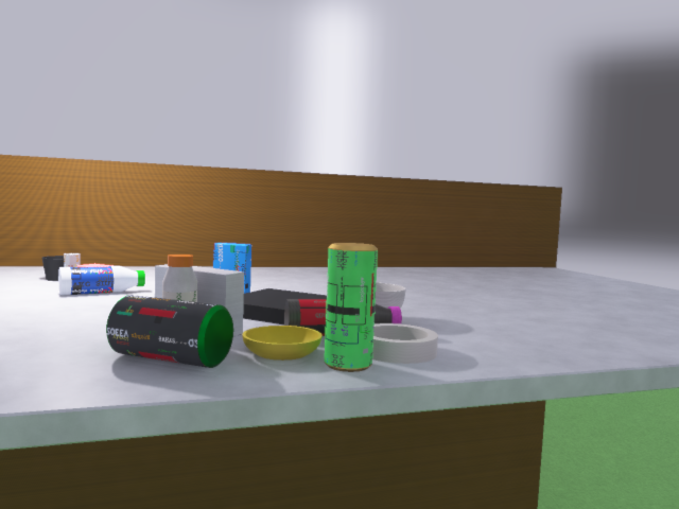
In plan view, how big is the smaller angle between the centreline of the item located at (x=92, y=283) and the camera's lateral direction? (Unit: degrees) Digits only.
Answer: 32
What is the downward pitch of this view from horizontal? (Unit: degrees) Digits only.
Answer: 5
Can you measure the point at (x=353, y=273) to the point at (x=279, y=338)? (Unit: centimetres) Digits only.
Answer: 16.5
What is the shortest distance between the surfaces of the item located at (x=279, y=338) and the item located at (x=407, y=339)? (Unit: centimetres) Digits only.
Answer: 4.4
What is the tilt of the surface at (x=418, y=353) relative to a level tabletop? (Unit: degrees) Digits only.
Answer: 90
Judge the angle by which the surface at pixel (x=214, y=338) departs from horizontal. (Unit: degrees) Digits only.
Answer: 90
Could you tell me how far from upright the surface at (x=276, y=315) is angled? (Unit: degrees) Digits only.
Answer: 0
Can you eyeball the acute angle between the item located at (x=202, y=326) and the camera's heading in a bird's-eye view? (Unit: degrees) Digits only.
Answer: 71
